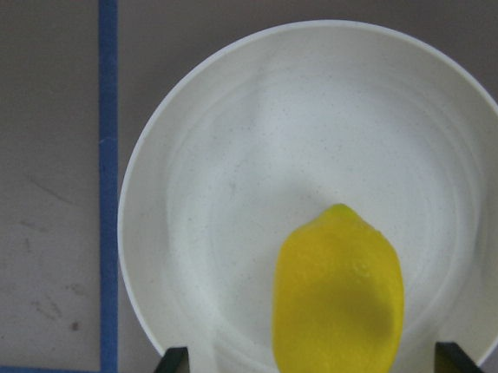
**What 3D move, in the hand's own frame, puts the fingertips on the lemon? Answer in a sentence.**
To bring the fingertips to the lemon, the gripper must move 0.011 metres right, 0.019 metres up and 0.003 metres forward.

